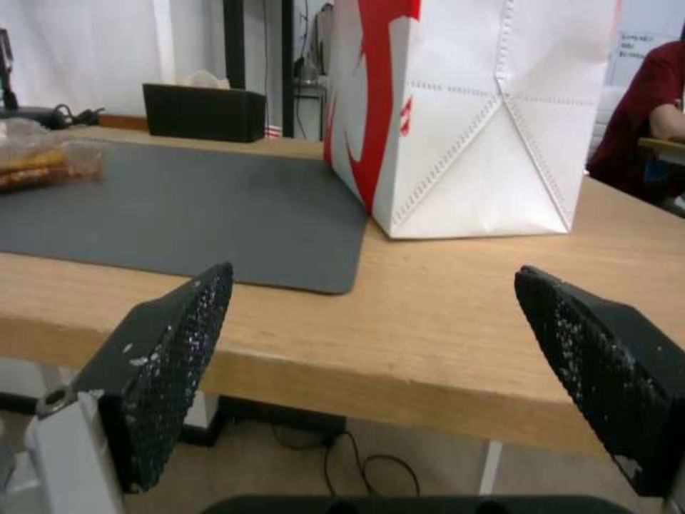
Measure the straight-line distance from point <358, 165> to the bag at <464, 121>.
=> 4.5 in
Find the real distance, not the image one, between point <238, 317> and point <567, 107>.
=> 12.7 in
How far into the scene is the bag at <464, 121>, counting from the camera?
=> 11.6 in
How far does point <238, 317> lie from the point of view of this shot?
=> 7.9 in
